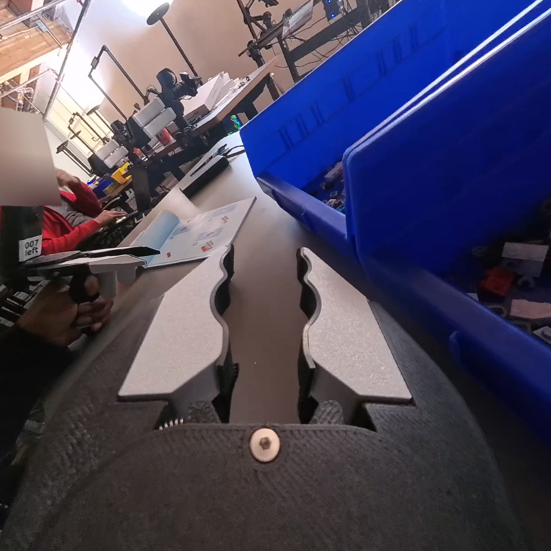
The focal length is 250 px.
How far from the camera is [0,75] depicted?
4.012 m

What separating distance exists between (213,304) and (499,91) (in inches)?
6.02

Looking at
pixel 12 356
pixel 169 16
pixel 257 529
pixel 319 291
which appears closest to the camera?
pixel 257 529

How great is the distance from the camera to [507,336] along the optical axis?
90 millimetres

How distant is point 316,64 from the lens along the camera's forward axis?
314.1 cm

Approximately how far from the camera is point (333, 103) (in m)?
0.303

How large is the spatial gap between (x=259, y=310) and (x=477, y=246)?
6.49 inches

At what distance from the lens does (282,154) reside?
0.310 m

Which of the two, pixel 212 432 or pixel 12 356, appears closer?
pixel 212 432

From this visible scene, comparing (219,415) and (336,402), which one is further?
(219,415)

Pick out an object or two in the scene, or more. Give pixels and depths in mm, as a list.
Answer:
- booklet [199,228]: 426 mm

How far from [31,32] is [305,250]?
7.361 meters

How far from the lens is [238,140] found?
690 millimetres

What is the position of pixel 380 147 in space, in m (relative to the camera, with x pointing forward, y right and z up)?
(0.110, 0.045, 0.055)

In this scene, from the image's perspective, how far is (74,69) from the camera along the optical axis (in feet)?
15.344

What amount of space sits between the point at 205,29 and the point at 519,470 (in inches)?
196.84

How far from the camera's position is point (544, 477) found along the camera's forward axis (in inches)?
3.98

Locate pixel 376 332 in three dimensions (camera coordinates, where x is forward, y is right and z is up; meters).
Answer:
(0.084, 0.033, -0.019)
